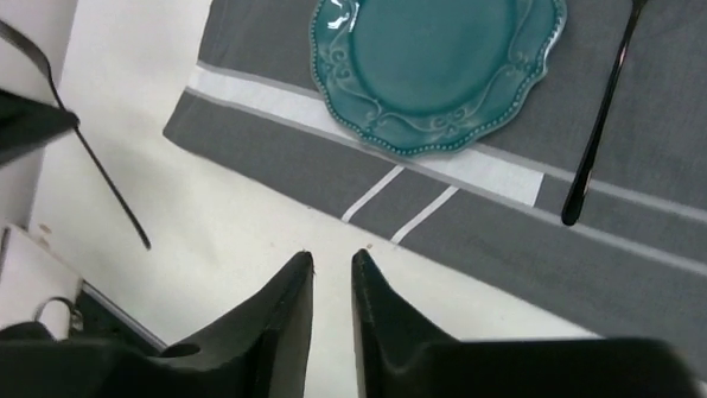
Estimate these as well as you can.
Input: Operator check: the dark utensil handle at <574, 203> left or right of TCP?
Output: Right.
Input: How much approach distance remains between the fingertips and the plate at <439, 17>?
Output: 264 mm.
Input: Give the horizontal offset in the image from the fingertips to the placemat at <639, 269>.
Output: Right: 194 mm.
Input: How far is the dark utensil handle at <574, 203> from where the picture was taken?
Output: 322 mm.
Input: Give the horizontal offset in the image from the fingertips to the plate at <439, 17>.
Output: Right: 78 mm.
